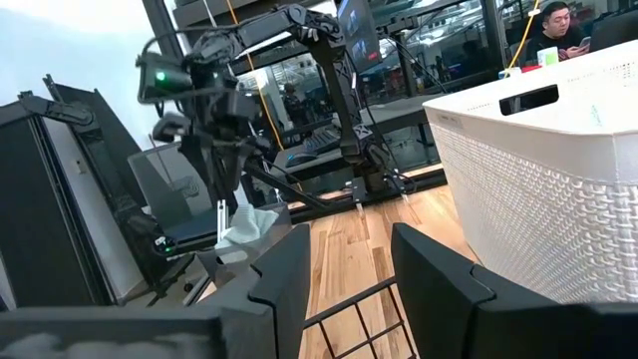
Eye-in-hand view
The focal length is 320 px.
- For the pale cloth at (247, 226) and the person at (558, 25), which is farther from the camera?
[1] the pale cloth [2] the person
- 2
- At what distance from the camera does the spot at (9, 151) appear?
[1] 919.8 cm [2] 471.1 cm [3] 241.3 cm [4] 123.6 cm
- 3
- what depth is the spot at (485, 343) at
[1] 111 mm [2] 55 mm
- 2
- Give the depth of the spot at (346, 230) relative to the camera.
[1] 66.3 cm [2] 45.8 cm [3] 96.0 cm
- 1
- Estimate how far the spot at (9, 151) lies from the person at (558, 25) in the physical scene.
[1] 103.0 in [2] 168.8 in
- 2
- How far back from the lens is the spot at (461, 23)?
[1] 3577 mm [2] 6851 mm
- 1
